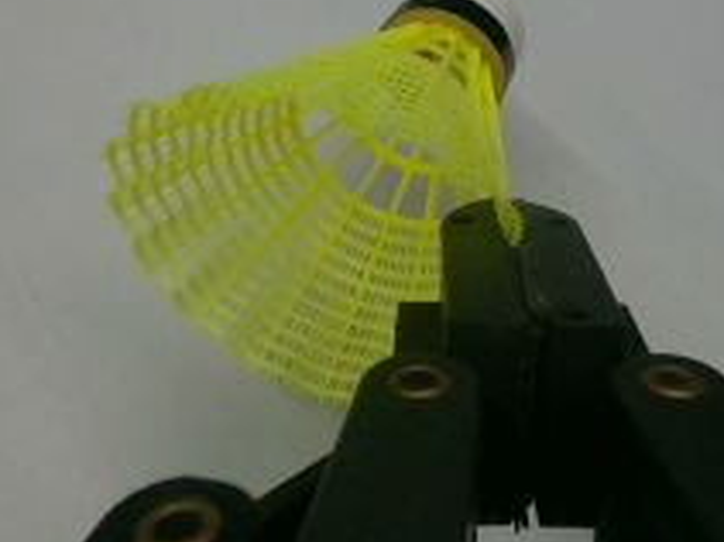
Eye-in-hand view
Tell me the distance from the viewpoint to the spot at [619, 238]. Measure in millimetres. Around 163 millimetres.
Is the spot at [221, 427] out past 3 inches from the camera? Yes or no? yes
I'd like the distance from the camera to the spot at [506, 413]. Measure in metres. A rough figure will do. Its depth is about 0.08 metres.
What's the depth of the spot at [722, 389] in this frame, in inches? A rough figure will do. Around 3 inches.
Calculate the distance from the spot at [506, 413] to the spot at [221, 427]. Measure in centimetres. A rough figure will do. I'd say 8 centimetres.
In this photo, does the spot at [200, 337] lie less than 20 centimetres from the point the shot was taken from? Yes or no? yes
